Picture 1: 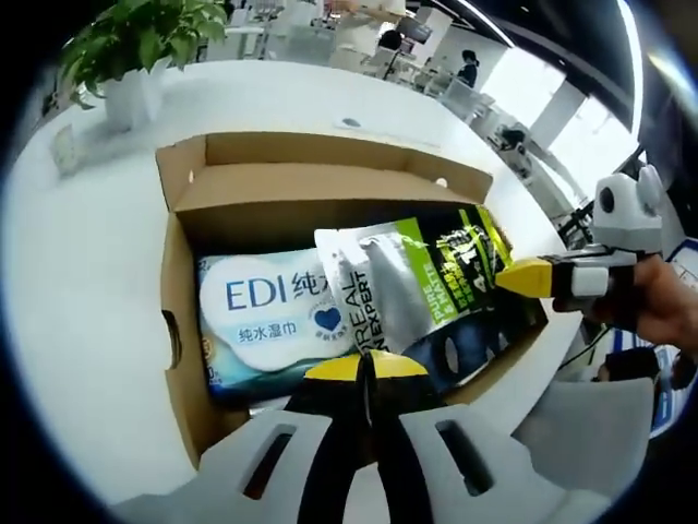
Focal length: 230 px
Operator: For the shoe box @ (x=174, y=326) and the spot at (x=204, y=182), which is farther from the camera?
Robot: The spot at (x=204, y=182)
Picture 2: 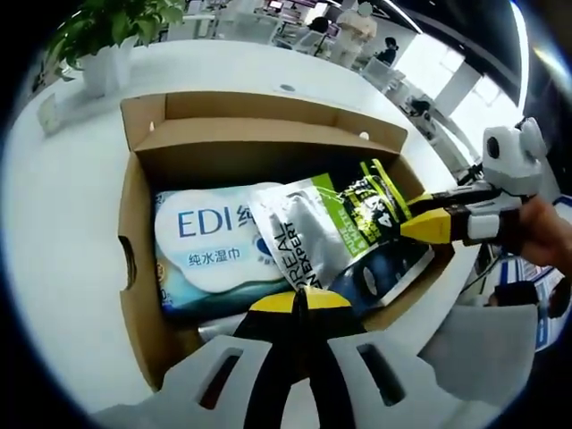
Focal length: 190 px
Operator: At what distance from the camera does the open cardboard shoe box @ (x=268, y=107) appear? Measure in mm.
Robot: 261 millimetres
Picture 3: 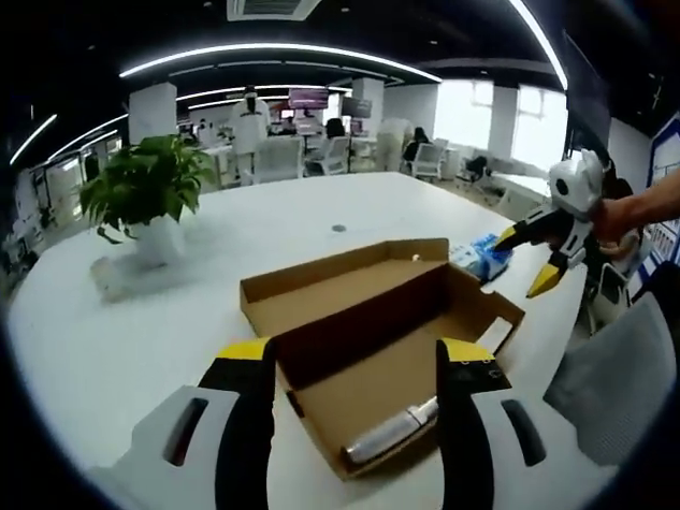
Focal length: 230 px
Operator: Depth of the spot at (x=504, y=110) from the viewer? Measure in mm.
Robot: 3176 millimetres
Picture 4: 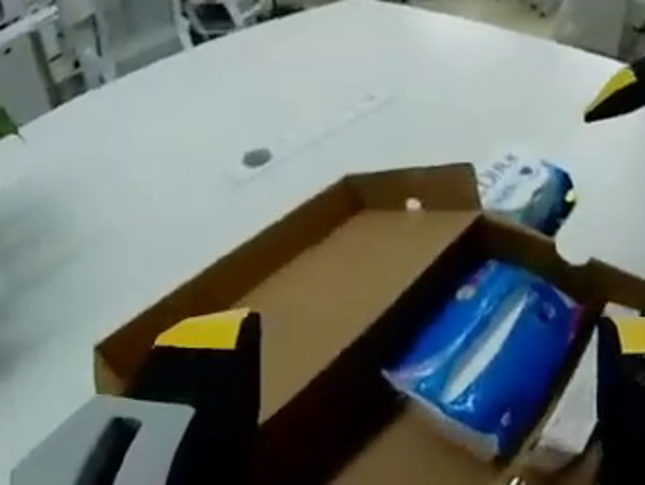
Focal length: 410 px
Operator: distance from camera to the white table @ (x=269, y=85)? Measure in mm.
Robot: 702 millimetres
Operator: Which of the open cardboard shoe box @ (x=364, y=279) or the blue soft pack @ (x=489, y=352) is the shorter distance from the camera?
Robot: The blue soft pack
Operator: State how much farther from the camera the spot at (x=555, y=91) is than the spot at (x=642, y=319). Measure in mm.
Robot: 478 millimetres
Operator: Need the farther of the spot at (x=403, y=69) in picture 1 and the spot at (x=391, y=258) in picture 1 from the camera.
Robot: The spot at (x=403, y=69) in picture 1
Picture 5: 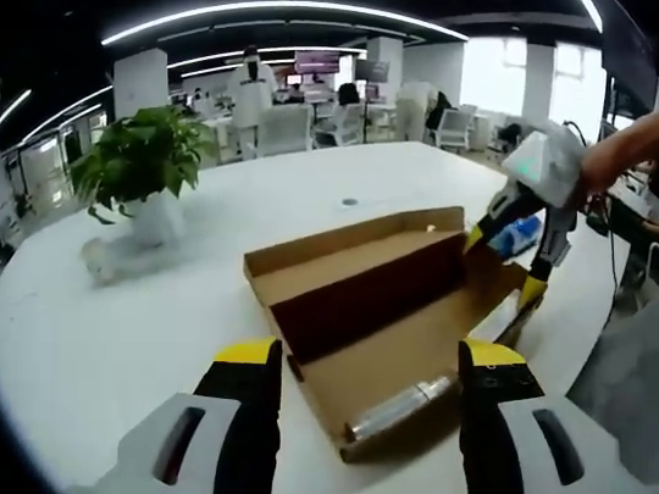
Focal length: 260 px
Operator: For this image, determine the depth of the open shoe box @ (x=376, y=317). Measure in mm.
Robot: 320 millimetres
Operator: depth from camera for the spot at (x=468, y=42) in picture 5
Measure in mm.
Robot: 3814 millimetres
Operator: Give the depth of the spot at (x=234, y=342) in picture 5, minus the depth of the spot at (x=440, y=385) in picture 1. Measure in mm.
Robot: 178 millimetres
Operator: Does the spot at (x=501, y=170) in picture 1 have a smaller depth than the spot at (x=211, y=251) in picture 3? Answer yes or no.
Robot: No
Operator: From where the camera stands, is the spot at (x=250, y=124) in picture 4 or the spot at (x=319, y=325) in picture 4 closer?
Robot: The spot at (x=319, y=325) in picture 4
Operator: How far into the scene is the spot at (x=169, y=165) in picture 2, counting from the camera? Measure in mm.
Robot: 114 millimetres
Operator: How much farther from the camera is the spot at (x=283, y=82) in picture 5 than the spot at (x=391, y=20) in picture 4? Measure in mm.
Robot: 4423 millimetres
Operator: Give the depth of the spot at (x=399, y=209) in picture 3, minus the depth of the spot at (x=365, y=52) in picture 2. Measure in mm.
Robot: -1596 millimetres
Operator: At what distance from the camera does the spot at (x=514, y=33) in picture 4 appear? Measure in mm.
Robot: 774 millimetres
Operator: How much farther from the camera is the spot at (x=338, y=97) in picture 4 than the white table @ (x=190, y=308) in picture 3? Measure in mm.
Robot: 296 millimetres
